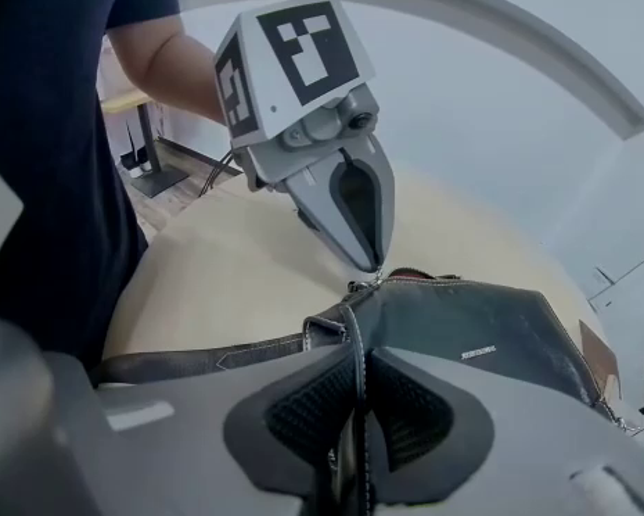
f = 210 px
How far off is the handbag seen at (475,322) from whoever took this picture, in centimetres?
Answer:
13.3 centimeters
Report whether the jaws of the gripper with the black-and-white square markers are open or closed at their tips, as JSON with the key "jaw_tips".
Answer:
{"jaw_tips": "closed"}
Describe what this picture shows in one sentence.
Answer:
Two grey grippers, one carrying a cube with black-and-white markers, are working on a dark leather bag with a strap on a light-coloured round table, with a person in dark clothing standing at the left.
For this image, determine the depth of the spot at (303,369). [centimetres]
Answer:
8.3 centimeters
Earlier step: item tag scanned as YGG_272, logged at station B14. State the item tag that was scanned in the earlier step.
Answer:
YGG_272
